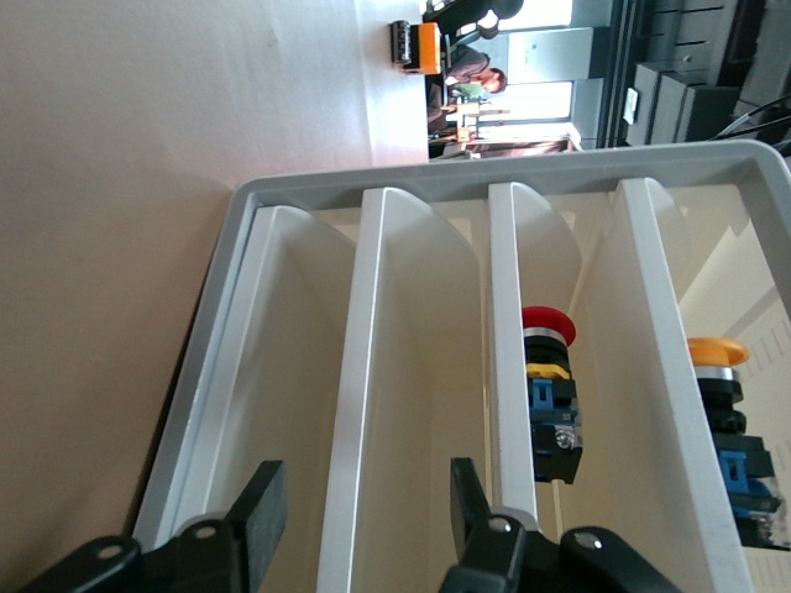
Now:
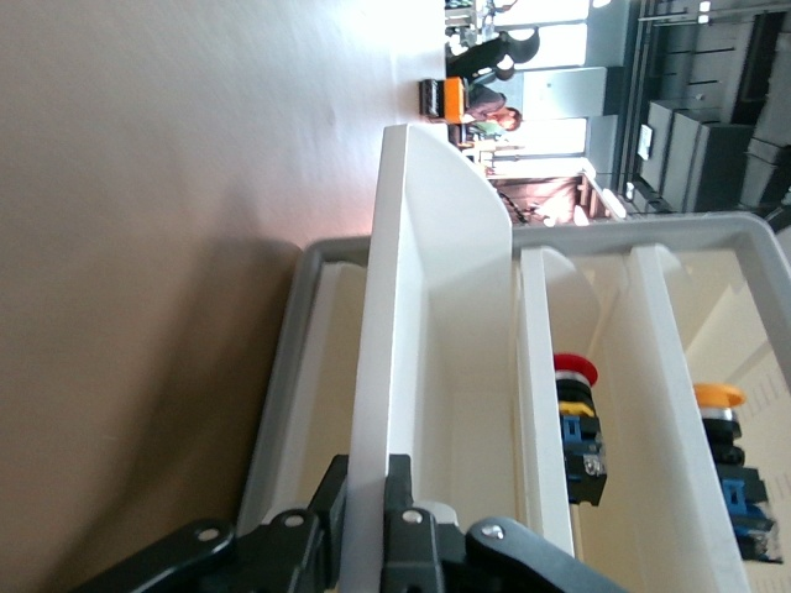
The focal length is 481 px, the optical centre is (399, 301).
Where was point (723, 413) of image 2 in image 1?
[722, 372]
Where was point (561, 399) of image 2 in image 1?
[531, 360]
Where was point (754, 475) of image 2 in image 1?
[758, 444]
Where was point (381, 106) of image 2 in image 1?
[340, 40]
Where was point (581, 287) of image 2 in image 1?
[558, 230]
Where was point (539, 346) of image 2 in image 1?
[506, 301]
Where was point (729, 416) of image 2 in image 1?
[729, 376]
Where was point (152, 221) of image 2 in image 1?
out of view
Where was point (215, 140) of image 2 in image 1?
[79, 27]
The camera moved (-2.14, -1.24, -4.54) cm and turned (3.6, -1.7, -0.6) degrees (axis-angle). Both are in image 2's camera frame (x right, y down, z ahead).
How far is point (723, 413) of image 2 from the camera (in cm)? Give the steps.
In image 1: (722, 372)
Lens distortion: small
With the camera's turn undone = (722, 372) rotated by (-3.6, 1.7, 0.6) degrees = (746, 409)
Disparity in x = 746 - 723 = 23 px
Pixels from centre = 746 - 399 = 347 px
Depth = (focal length * move right - pixels from centre * move ahead) / disparity = (481 * (-2.14) - 347 * (-4.54)) / 23 = (-1029.34 - (-1575.38)) / 23 = 546.04 / 23 = 23.7 cm
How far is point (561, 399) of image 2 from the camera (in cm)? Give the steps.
In image 1: (531, 360)
Lens distortion: small
With the camera's turn undone = (531, 360) rotated by (-3.6, 1.7, 0.6) degrees = (547, 393)
Disparity in x = 547 - 561 = -14 px
Pixels from centre = 547 - 399 = 148 px
Depth = (focal length * move right - pixels from centre * move ahead) / disparity = (481 * (-2.14) - 148 * (-4.54)) / (-14) = (-1029.34 - (-671.92)) / (-14) = -357.42 / (-14) = 25.5 cm
